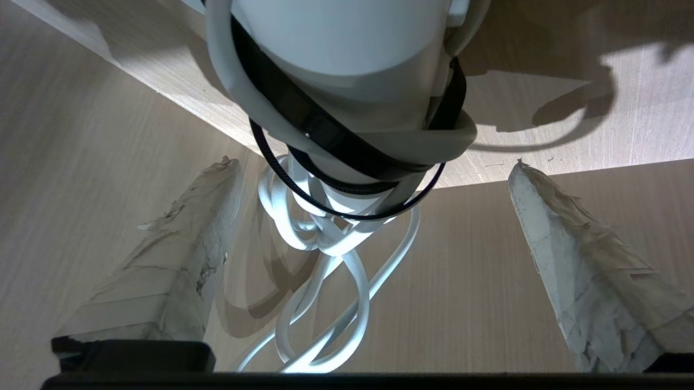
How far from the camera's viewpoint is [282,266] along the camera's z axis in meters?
0.193

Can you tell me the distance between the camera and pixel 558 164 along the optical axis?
16.3cm

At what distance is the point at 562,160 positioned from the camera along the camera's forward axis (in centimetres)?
16.0

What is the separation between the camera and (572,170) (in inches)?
6.54

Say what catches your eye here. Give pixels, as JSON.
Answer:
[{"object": "hair dryer", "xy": [336, 49]}, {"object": "drawer floor", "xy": [487, 270]}]

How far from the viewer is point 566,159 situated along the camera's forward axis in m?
0.159

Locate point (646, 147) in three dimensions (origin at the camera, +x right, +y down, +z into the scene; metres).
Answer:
(0.122, -0.019, 0.143)

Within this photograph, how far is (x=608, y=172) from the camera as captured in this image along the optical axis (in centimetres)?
16.0

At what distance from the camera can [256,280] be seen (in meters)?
0.178

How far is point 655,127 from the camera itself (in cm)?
13.2

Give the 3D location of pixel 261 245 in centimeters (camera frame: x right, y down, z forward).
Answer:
(-4.5, 2.6, 18.1)

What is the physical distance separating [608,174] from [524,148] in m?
0.042
